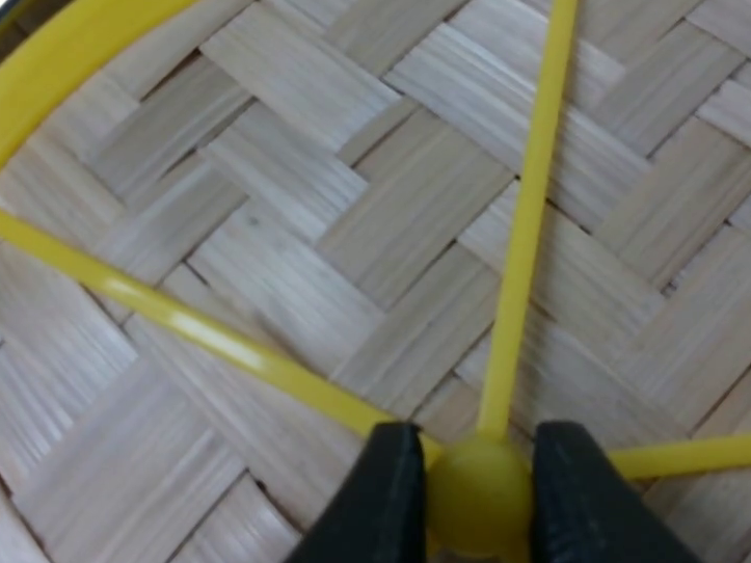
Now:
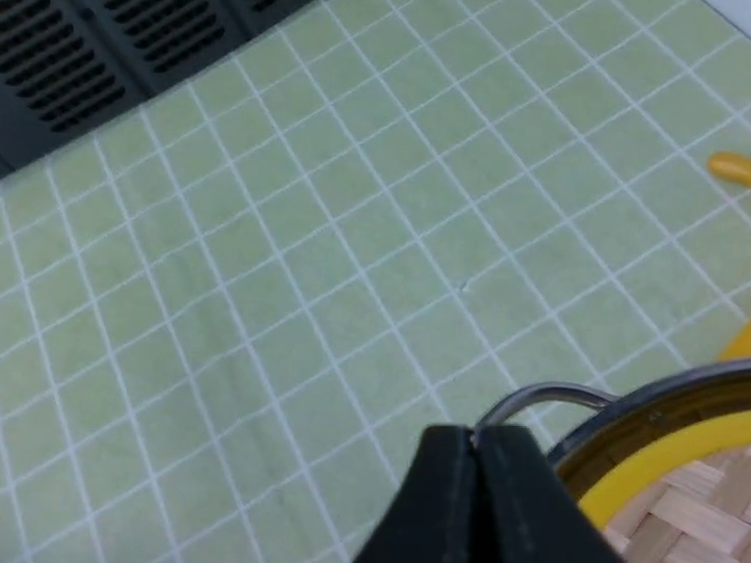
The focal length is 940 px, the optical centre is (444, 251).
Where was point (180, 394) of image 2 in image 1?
out of view
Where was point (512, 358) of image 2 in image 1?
out of view
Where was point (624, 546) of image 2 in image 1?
[138, 118]
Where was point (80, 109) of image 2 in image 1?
out of view
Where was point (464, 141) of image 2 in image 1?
out of view
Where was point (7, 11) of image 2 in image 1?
out of view
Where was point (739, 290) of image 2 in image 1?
out of view
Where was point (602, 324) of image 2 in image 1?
out of view
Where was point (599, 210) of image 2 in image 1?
out of view
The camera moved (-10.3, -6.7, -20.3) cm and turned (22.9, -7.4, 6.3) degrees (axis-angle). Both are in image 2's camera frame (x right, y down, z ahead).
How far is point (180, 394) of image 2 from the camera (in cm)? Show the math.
Same point in image 1: out of view, so can't triangulate
Depth by eye ≈ 57.8 cm
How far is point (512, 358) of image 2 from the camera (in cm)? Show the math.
Same point in image 1: out of view, so can't triangulate
Depth by eye ≈ 53.1 cm
